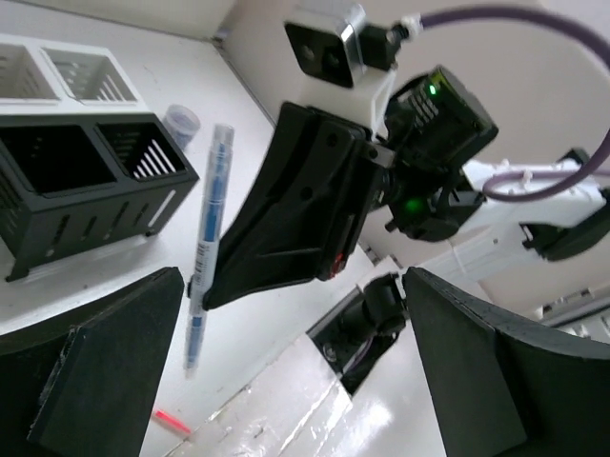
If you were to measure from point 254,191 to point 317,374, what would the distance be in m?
0.436

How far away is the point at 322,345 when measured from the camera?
2.019ft

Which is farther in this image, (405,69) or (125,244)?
(405,69)

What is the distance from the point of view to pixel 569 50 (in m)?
0.640

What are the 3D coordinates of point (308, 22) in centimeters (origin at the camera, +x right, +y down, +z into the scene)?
(0.0, -11.1, 19.4)

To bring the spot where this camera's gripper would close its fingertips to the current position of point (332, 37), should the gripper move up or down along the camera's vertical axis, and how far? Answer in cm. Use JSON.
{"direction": "up", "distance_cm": 11.7}

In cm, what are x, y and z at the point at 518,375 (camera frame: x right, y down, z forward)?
(4.1, 2.7, 7.1)

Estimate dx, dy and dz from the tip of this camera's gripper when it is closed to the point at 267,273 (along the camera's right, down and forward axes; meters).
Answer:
(-0.018, 0.007, 0.072)

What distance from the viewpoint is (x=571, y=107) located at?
65.8 centimetres

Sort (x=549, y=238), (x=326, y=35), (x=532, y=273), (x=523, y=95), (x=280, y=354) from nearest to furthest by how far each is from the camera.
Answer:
1. (x=326, y=35)
2. (x=549, y=238)
3. (x=280, y=354)
4. (x=523, y=95)
5. (x=532, y=273)

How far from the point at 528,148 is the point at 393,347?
1.531 feet

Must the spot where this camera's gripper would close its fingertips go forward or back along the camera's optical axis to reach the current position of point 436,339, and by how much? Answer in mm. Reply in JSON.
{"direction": "back", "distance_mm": 33}

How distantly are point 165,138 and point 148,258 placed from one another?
16.1 centimetres

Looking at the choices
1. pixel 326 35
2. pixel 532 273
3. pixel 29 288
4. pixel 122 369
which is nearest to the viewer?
pixel 122 369

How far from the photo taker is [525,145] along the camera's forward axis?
711mm

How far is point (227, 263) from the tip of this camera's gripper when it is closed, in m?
0.061

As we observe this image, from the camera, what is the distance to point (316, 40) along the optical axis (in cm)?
19.9

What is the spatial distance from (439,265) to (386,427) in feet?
0.943

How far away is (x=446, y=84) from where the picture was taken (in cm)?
24.1

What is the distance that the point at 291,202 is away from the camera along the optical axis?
0.688ft

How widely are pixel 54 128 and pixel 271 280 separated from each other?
0.299m

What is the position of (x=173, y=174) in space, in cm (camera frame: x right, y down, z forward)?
(-15.4, -6.8, 42.7)

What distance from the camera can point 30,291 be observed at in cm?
38.8

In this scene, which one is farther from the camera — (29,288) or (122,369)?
(29,288)

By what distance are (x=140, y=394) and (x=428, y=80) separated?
0.245 metres

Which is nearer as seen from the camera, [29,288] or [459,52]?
[29,288]

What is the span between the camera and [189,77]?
0.788 m
